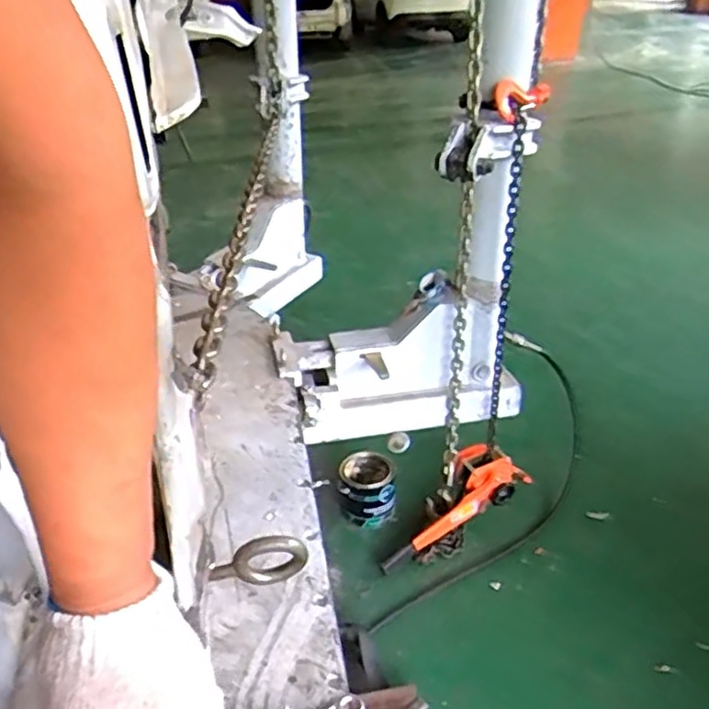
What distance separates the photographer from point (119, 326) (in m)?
0.29

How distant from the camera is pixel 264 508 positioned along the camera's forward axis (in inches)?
51.69

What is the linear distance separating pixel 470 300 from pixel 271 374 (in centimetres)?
53.8

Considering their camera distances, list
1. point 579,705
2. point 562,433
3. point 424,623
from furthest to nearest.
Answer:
1. point 562,433
2. point 424,623
3. point 579,705

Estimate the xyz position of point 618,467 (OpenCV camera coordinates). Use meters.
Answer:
(0.796, 0.339, 2.067)

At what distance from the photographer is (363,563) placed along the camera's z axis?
180.5 cm

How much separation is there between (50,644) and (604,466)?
1.94 m

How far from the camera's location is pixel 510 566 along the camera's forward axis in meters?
1.81

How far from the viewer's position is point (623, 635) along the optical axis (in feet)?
5.33

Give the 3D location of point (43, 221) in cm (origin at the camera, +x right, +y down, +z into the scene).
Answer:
(-11.2, -4.8, 24.8)

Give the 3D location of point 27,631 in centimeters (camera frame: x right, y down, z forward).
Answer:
(-25.2, 21.3, 52.9)

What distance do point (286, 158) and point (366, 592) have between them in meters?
1.42

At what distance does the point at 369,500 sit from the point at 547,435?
612 mm

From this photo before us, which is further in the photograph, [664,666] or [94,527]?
[664,666]

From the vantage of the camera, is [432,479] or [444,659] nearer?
[444,659]

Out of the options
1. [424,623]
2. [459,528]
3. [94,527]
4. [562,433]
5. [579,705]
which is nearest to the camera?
[94,527]

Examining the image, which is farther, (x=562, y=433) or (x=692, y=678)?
(x=562, y=433)

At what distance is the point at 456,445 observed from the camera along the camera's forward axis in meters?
1.90

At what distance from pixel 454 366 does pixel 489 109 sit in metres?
0.64

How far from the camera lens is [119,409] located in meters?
0.31

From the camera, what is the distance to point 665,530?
6.222 ft

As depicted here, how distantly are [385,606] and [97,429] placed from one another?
1.54 m

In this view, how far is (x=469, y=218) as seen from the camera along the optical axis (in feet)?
5.14
